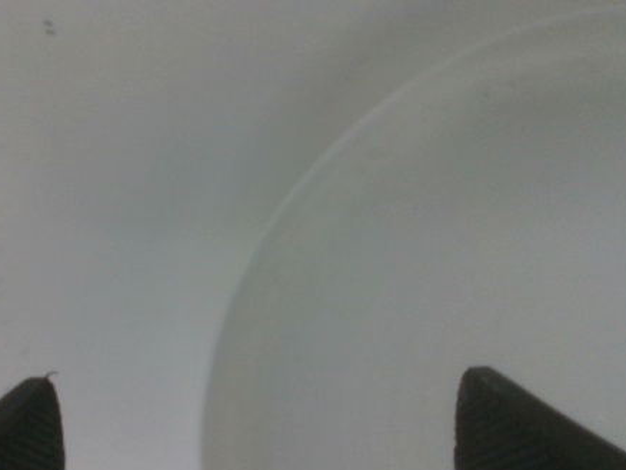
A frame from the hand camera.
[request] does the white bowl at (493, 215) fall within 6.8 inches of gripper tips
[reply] yes
